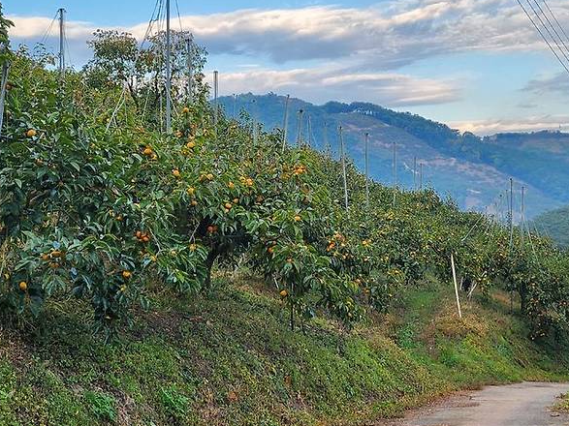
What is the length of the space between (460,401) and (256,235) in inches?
304

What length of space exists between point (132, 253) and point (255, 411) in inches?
128

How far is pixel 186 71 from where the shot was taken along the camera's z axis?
2223 centimetres

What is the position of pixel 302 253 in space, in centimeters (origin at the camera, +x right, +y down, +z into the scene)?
(24, 52, 910)

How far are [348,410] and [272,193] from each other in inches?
155

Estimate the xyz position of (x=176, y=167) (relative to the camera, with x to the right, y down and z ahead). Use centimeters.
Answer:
(-135, -58, 878)

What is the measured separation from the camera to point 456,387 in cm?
1794

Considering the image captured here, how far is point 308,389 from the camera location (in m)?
11.2

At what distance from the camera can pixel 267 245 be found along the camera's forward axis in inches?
376

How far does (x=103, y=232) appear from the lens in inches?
281

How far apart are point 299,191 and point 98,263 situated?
169 inches

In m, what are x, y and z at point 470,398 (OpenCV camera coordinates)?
(4.18, 4.17, 15.69)

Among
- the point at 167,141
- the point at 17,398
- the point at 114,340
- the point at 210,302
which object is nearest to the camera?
the point at 17,398

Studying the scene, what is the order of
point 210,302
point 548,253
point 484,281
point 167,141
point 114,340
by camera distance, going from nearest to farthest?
point 114,340, point 167,141, point 210,302, point 484,281, point 548,253

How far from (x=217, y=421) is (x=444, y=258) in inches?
701

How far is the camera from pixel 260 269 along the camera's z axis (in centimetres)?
1127

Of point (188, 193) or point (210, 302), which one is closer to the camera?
point (188, 193)

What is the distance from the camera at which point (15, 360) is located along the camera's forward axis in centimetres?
654

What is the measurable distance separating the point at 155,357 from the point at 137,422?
1.33 meters

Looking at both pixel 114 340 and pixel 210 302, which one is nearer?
pixel 114 340

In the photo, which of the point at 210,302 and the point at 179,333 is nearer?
the point at 179,333

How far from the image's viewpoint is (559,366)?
2635 centimetres

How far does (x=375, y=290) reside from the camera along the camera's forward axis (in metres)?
16.8
